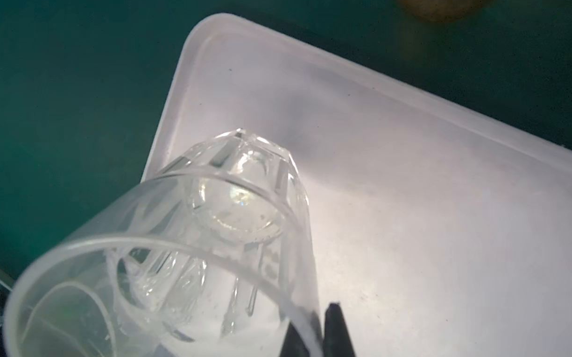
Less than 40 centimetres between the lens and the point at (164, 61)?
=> Yep.
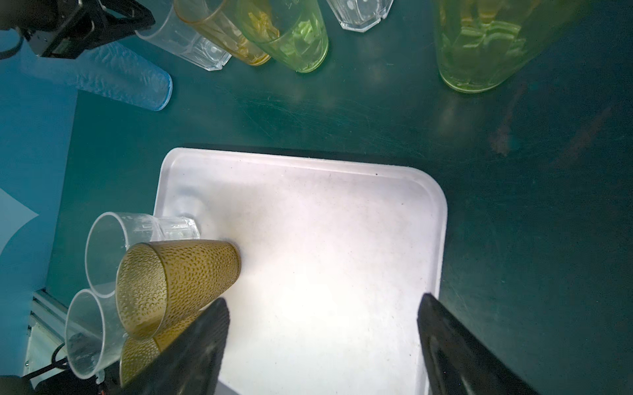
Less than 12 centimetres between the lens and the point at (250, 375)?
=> Nope.
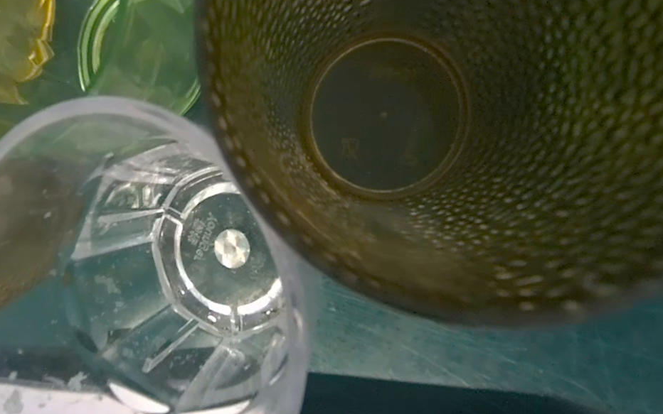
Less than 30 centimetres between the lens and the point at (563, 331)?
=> Yep.
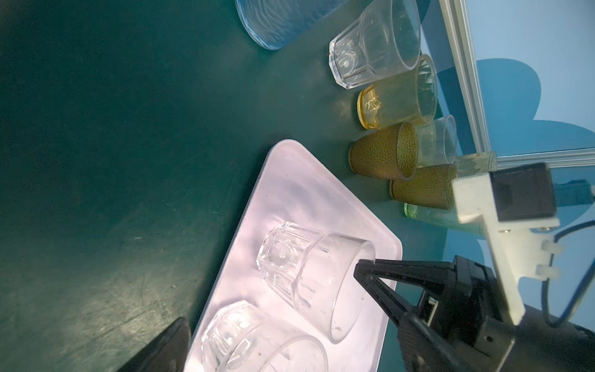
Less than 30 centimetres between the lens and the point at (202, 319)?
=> Yep.
